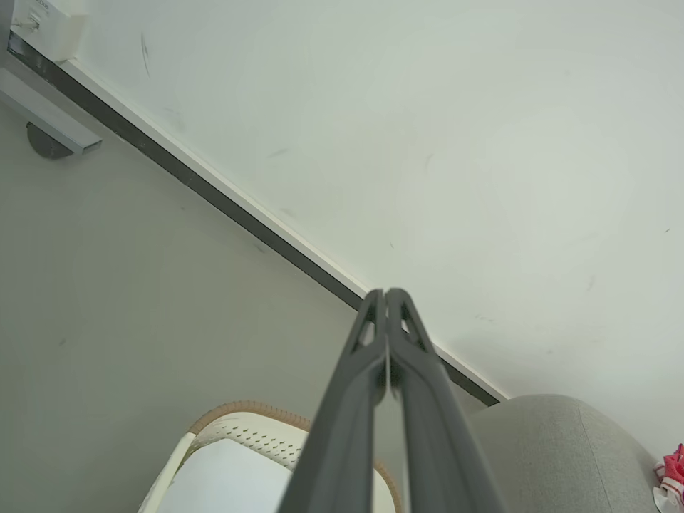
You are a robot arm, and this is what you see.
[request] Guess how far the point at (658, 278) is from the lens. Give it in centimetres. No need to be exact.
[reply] Approx. 62 cm.
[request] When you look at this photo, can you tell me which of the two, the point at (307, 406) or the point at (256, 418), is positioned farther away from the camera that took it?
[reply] The point at (307, 406).
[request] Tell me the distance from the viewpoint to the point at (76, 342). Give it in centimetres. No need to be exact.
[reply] Approx. 47 cm.
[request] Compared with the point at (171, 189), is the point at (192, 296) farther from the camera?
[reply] No.
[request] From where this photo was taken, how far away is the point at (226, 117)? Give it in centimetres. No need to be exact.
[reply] Approx. 64 cm.
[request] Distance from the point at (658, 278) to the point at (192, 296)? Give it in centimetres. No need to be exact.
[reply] Approx. 88 cm.
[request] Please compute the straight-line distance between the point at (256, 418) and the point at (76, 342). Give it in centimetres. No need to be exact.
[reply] Approx. 26 cm.
